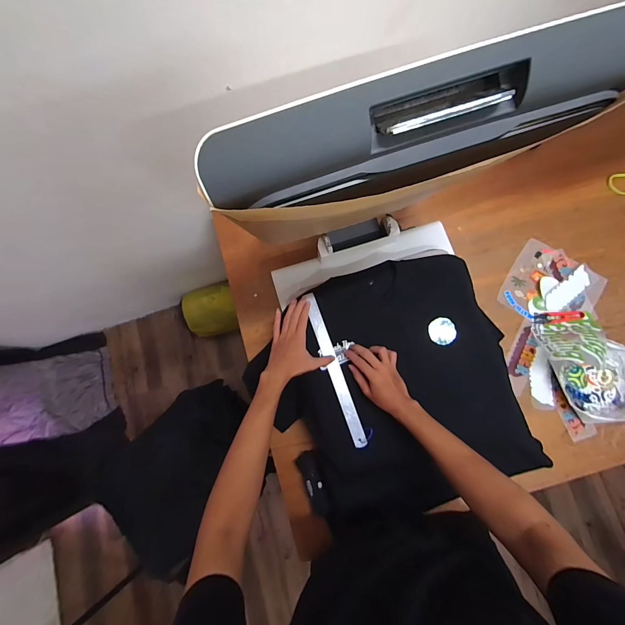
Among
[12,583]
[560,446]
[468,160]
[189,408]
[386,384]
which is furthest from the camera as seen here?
[12,583]

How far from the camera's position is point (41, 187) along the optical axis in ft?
3.88

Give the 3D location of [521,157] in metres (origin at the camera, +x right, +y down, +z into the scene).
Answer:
(0.574, -0.425, 0.828)

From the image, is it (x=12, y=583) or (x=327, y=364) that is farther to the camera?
(x=12, y=583)

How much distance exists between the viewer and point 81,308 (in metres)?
1.50

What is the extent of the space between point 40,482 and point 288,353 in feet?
5.04

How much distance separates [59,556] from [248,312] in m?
1.55

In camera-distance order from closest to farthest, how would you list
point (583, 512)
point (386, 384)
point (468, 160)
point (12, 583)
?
point (468, 160), point (386, 384), point (12, 583), point (583, 512)

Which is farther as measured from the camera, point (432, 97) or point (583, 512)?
point (583, 512)

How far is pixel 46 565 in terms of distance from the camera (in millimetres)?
1310

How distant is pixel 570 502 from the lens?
4.507 feet

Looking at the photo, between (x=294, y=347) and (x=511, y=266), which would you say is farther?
(x=511, y=266)

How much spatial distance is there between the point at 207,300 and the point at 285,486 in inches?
36.71

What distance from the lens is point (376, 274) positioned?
698mm

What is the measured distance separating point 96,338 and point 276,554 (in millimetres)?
1400

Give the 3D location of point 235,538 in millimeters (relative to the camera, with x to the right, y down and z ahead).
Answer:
(-101, 300, 399)

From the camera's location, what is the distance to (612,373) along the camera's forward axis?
693 mm

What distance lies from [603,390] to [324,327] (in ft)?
2.18

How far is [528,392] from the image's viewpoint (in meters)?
0.71

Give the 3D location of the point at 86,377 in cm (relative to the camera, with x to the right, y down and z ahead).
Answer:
(-110.5, 31.8, 147.1)

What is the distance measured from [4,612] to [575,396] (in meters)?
2.06

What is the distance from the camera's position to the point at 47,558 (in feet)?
4.33

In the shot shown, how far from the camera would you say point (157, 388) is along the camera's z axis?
149.6 cm
